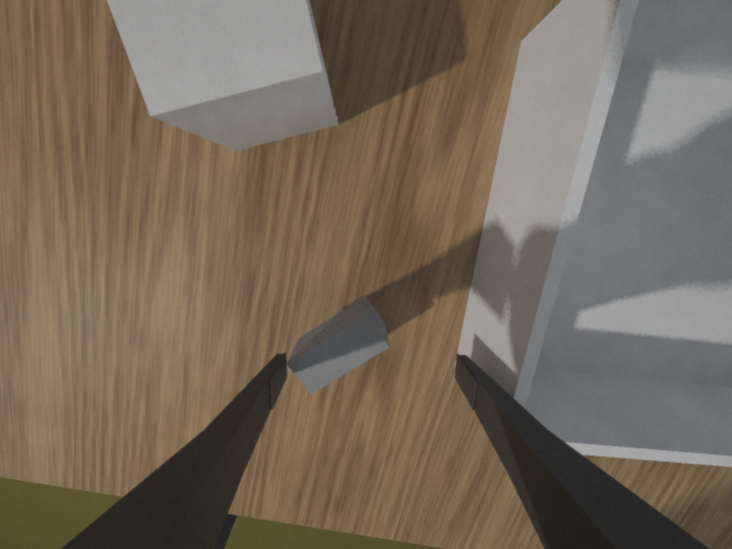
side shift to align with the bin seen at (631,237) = Right by 12.8 cm
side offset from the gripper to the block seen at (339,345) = Left by 1.4 cm
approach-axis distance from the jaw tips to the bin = 2.2 cm
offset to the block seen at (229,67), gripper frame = Left by 3.9 cm, up by 10.4 cm, back by 3.2 cm
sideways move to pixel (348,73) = Left by 1.0 cm
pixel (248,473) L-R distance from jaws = Left by 7.3 cm
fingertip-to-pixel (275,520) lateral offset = Left by 6.0 cm
